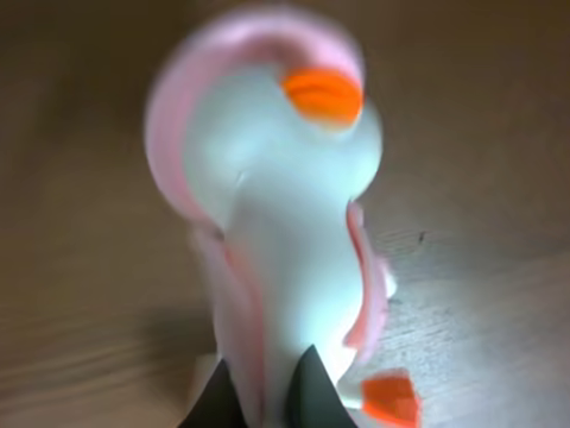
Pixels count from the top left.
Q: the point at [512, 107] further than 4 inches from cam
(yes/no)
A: Yes
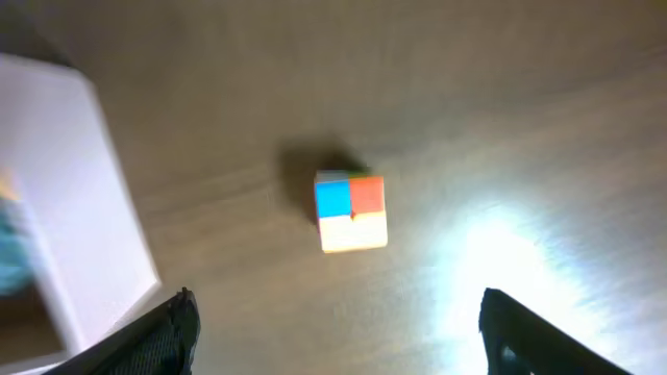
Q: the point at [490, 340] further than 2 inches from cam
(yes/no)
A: Yes
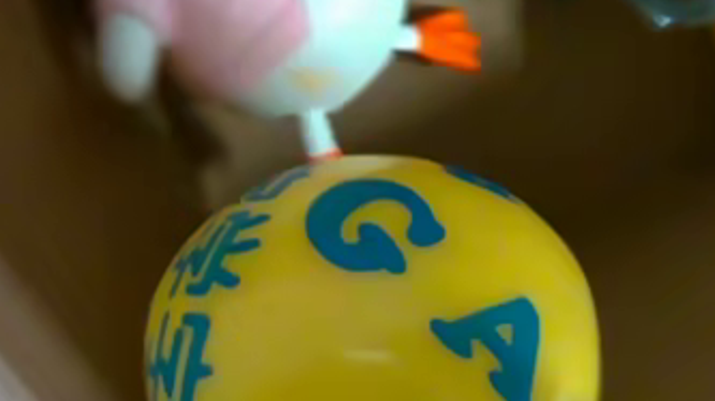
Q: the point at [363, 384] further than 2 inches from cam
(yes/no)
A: Yes
